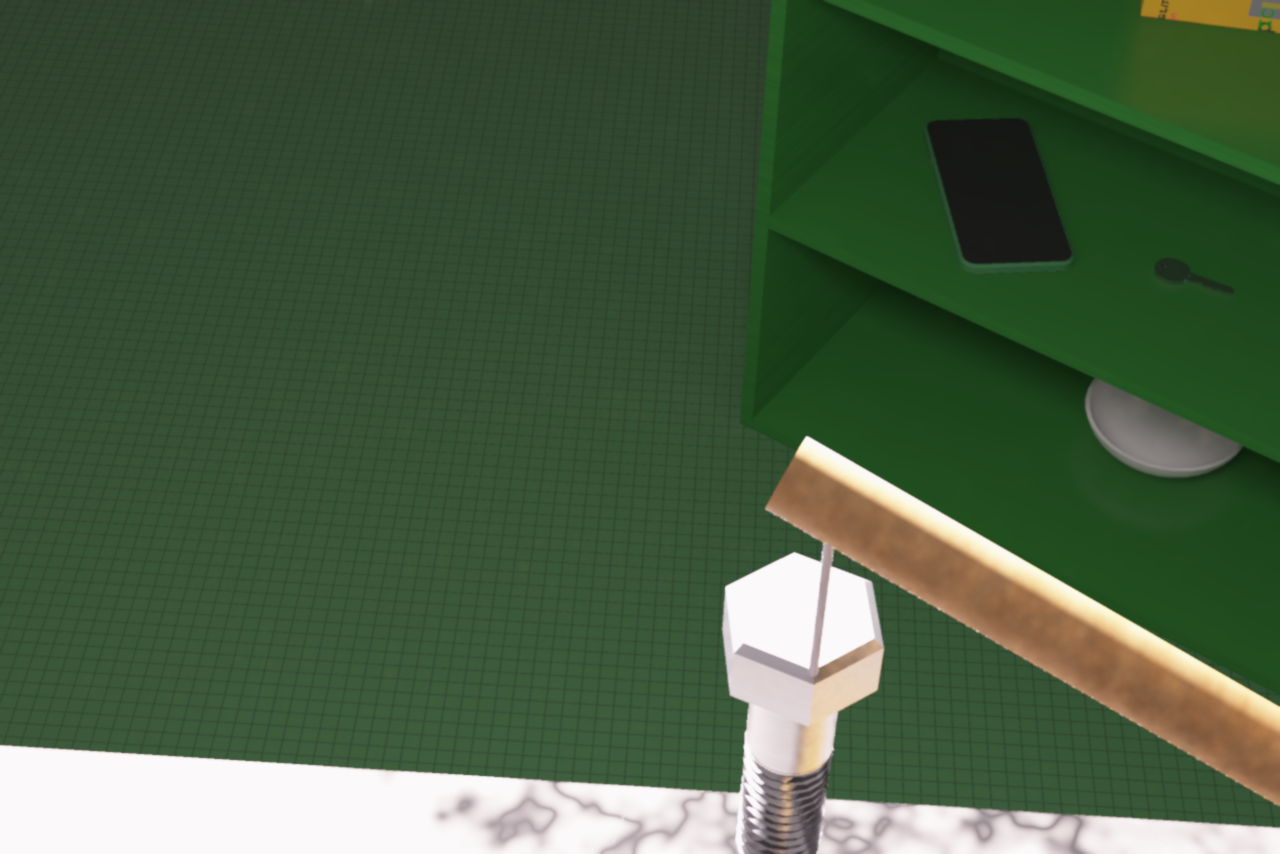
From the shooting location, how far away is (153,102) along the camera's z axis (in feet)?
5.983

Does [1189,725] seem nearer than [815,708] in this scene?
Yes

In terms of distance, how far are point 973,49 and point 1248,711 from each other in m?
0.971

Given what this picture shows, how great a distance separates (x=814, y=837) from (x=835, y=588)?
0.199 feet

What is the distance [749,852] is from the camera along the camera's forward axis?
0.401 metres

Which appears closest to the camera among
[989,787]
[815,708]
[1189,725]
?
[1189,725]

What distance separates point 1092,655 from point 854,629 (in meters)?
0.054

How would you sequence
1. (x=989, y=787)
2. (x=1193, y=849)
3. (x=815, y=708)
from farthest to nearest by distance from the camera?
(x=989, y=787) > (x=1193, y=849) > (x=815, y=708)

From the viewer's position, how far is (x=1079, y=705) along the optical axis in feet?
4.559

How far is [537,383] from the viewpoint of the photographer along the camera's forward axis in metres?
1.591

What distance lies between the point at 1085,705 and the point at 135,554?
2.100ft

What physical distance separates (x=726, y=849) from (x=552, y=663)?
833 mm

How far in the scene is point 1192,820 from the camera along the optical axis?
1328 mm

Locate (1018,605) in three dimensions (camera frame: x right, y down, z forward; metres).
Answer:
(0.055, 0.026, 0.314)

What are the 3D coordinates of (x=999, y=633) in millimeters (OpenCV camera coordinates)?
(53, 30, 316)

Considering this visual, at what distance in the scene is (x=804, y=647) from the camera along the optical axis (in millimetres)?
355

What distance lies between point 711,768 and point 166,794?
79.0 centimetres

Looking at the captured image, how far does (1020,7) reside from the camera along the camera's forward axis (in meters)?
1.267

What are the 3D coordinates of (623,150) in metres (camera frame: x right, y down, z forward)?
(-0.014, -0.229, 1.791)

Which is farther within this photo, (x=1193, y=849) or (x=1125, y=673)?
(x=1193, y=849)

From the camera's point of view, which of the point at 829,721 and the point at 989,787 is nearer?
the point at 829,721

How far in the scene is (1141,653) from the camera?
0.313 metres

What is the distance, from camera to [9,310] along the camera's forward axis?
5.365ft
